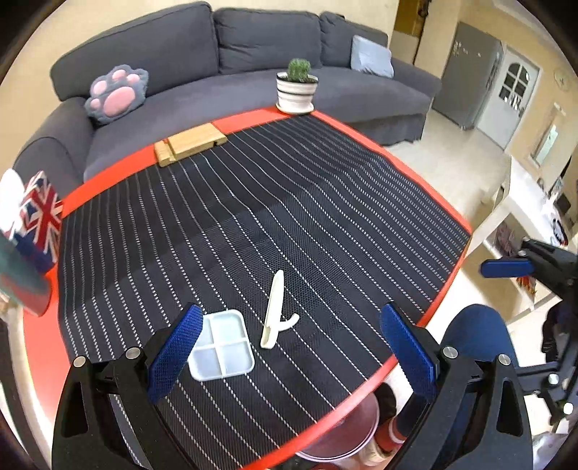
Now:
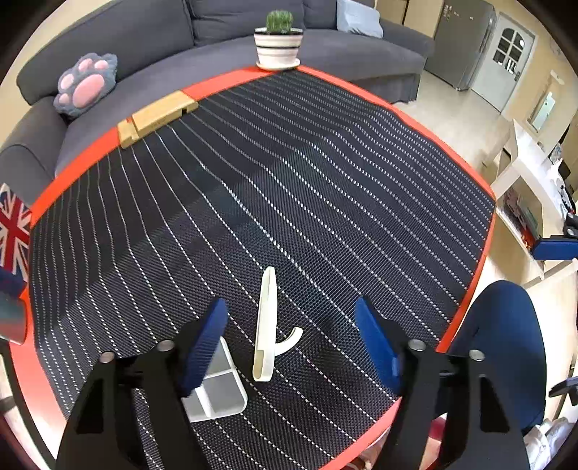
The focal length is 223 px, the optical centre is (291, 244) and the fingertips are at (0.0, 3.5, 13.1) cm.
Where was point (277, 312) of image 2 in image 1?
[282, 302]
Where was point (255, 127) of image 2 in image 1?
[272, 166]
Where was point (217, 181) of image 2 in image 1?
[243, 207]
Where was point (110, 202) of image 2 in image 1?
[150, 210]
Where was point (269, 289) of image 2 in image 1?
[278, 285]
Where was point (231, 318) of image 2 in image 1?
[248, 306]
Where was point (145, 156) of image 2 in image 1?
[181, 177]
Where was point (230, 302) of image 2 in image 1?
[248, 294]
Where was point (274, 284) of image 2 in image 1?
[282, 281]
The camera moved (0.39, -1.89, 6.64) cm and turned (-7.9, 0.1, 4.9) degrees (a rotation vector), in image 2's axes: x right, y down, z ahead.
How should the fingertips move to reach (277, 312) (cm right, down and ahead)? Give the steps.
Match in image 1: (282, 302)
Lens distortion: small
Without the rotation = (282, 302) rotated by (7.9, -0.1, -4.9) degrees = (285, 271)
Shift in y = 271 - 312 = -41 px
Pixels from centre = 271 - 244 = 27 px
Depth = (focal length * move down - pixels from centre * move ahead) / shift = (223 * (-1.89) - 27 * 6.64) / (-41) = (-421.47 - 179.28) / (-41) = -600.75 / (-41) = 14.7 cm
Right of the camera = (x - centre x) * depth / focal length = (277 - 291) * 14.7 / 223 = -0.9 cm
Down from the camera = (y - centre y) * depth / focal length = (312 - 244) * 14.7 / 223 = 4.5 cm
From the fingertips = (right, down, depth) - fingertips = (-0.9, 4.5, 14.7) - (0.0, 3.5, 13.1) = (-0.9, 1.0, 1.6) cm
Would closing now pinch that exact spot? maybe
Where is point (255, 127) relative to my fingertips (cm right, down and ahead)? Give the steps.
Match in image 1: (272, 166)
Lens distortion: too large to triangulate
Depth by eye ≈ 24.1 cm
Right of the camera ≈ -4.4 cm
Down from the camera ≈ -14.3 cm
From the fingertips = (right, down, depth) - fingertips = (-4.4, -14.3, 24.1) - (0.0, 3.5, 13.1) = (-4.4, -17.8, 11.0) cm
Would closing now pinch that exact spot? no
